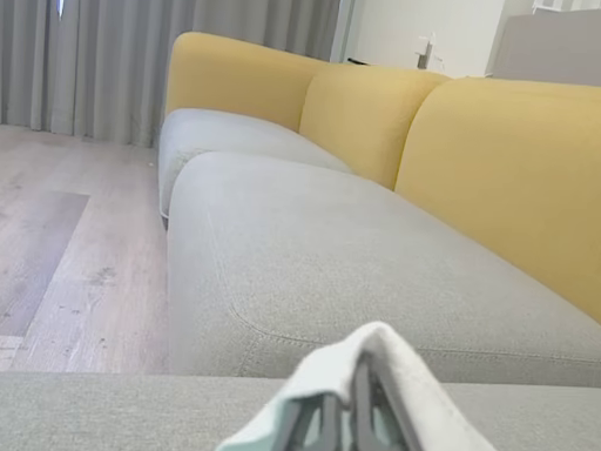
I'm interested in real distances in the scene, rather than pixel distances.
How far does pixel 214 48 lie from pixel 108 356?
188.0 centimetres

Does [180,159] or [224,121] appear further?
[224,121]

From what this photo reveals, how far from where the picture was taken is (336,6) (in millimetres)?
3568

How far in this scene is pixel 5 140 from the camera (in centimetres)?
290.1

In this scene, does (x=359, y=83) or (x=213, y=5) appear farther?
(x=213, y=5)

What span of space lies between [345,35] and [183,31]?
0.890 m

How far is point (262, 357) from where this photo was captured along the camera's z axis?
0.542m

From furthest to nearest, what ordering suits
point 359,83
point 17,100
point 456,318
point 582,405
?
point 17,100 → point 359,83 → point 456,318 → point 582,405

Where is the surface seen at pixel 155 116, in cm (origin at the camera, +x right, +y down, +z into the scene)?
(-81.8, -60.2, 348.2)

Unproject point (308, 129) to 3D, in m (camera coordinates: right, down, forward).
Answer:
(0.036, -0.400, 2.565)

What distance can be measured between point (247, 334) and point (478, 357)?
24.8cm

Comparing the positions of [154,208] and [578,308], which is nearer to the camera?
[578,308]

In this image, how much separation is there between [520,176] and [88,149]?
96.64 inches

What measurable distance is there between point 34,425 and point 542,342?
1.788ft

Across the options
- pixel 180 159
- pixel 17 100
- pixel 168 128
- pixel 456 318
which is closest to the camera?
pixel 456 318

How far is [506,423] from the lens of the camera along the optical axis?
362mm

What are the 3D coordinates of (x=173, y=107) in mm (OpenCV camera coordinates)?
(-562, -514, 2729)

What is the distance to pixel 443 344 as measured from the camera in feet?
1.940

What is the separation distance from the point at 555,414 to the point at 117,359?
88.3 centimetres

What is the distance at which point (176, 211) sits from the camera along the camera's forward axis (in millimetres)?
1213

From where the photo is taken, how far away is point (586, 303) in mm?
844

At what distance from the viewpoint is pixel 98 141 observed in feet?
11.063

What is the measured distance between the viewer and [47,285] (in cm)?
135.2
